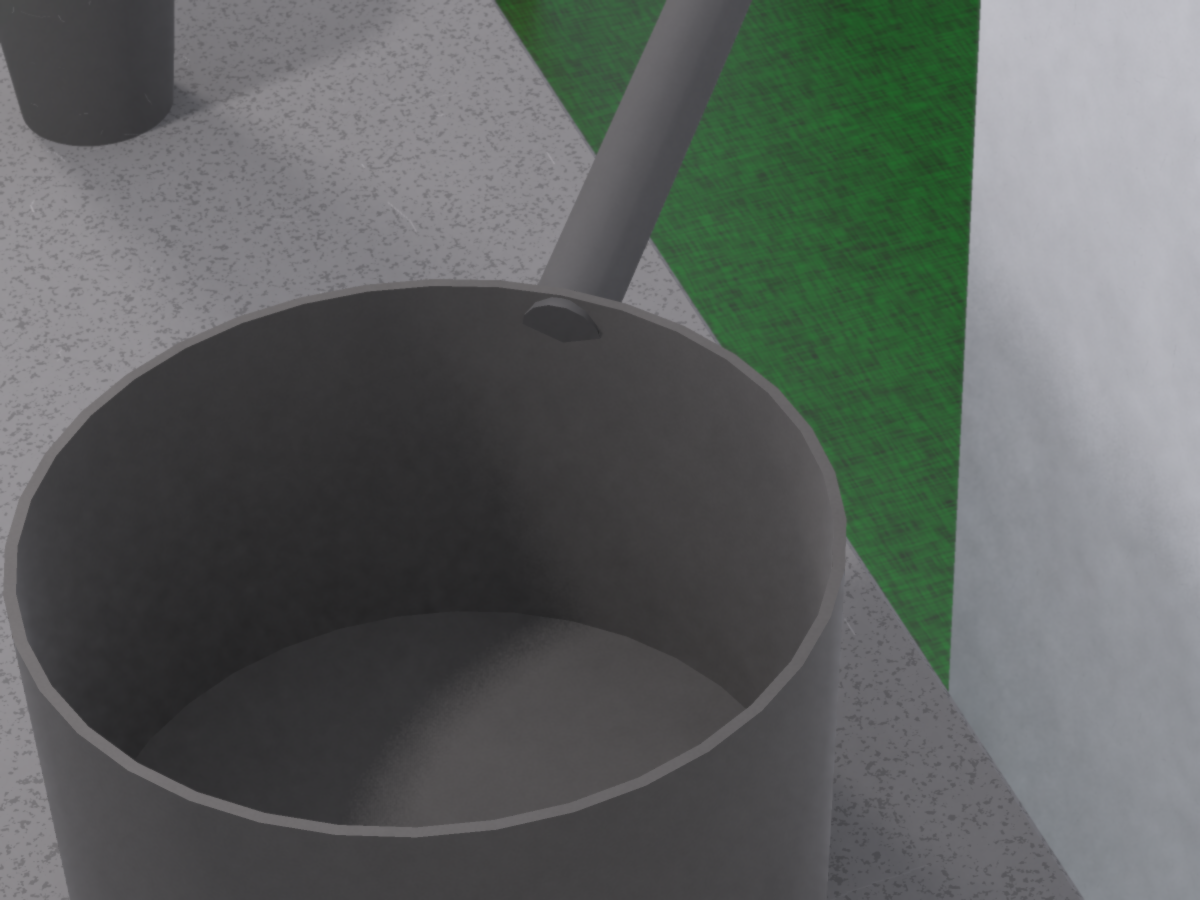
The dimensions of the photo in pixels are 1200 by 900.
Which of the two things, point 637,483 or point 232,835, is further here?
point 637,483

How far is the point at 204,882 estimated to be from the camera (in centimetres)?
79.7

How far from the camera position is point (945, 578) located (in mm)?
2217

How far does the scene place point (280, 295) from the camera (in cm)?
111.0

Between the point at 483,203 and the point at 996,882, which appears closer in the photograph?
the point at 996,882

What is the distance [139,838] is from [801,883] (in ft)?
0.540

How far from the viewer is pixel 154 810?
79.1cm

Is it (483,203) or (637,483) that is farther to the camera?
(483,203)

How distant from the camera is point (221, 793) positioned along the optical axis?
938 millimetres

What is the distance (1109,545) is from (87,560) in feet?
2.489

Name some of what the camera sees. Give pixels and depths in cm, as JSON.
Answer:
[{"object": "pot", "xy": [446, 586], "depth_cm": 98.4}]

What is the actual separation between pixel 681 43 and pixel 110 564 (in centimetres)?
21.3

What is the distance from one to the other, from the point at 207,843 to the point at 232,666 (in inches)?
7.35

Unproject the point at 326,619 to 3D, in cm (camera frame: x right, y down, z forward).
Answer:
(-7.5, 4.7, 98.1)

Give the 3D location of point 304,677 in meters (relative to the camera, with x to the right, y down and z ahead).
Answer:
(-0.080, 0.062, 0.971)

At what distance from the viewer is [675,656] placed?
0.972 metres

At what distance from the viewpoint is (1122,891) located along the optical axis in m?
1.659

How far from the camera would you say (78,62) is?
1150mm
